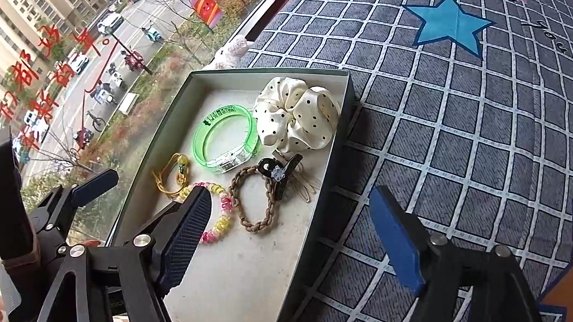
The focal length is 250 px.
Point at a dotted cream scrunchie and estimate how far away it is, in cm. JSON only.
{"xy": [297, 116], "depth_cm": 19.4}
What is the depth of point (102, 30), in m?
0.596
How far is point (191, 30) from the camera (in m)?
0.900
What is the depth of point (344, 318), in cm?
14.3
